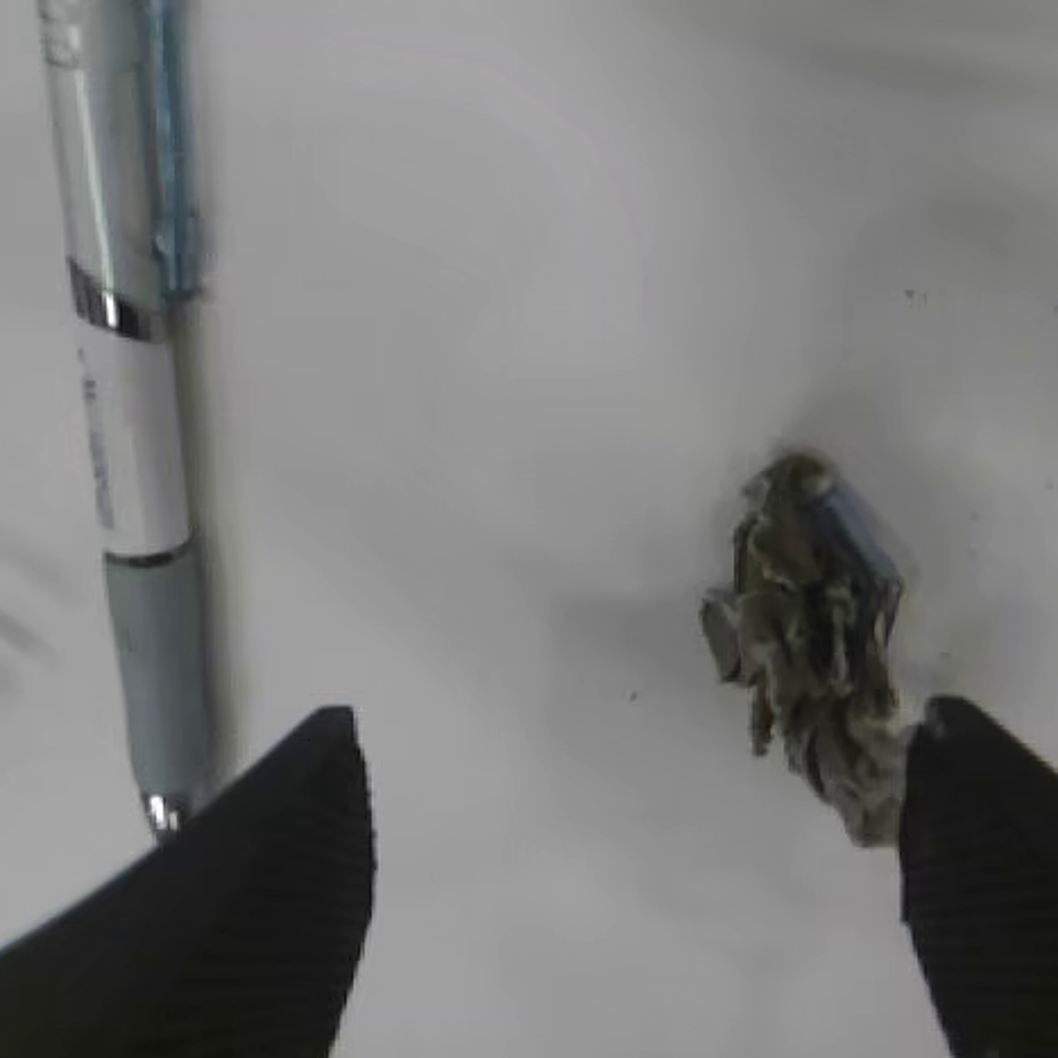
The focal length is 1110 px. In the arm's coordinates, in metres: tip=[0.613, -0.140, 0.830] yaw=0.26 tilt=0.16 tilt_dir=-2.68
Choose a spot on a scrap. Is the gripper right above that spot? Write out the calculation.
Scrap: at (814, 635)
Spot straight below the gripper: (670, 557)
Error right in the picture ≈ 0.020 m
Error up in the picture ≈ -0.001 m
Picture right, in the arm's axes = (cos(yaw), sin(yaw)) = (cos(0.26), sin(0.26)) = (0.966, 0.257)
Picture up, in the arm's axes = (-sin(yaw), cos(yaw)) = (-0.257, 0.966)
Move = error right * picture right + error up * picture up = 0.020 * (0.966, 0.257) + (-0.001) * (-0.257, 0.966) = (0.020, 0.004) m
Goal = tip + move = (0.613, -0.140) + (0.020, 0.004) = (0.633, -0.136) m
Length of the move = sqrt(0.020^2 + 0.004^2) = 0.02040 m
Lined up (within 0.02 m)? 0.02040 >= 0.02, so no
